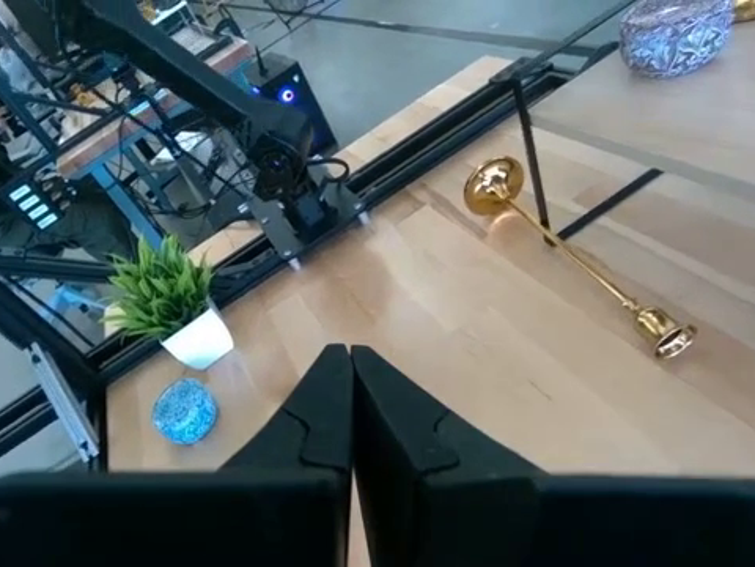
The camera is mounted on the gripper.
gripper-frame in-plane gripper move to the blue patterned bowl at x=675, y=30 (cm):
22.8 right; 9.1 up
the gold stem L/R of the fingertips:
right
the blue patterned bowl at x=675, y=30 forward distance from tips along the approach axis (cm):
26.7
